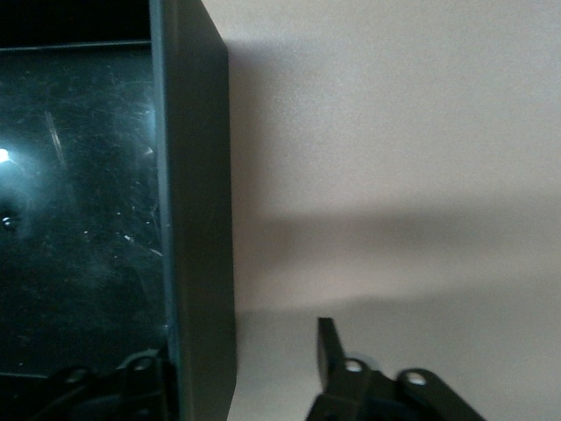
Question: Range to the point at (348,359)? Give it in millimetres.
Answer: 118 millimetres.

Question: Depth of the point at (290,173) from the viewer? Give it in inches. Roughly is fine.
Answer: 8 inches.

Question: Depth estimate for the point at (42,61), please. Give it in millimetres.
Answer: 208 millimetres.

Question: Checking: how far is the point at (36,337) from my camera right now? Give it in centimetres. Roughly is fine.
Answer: 24 centimetres.

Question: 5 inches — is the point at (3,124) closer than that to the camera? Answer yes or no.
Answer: No.

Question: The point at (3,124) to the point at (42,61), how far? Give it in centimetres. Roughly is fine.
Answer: 5 centimetres.

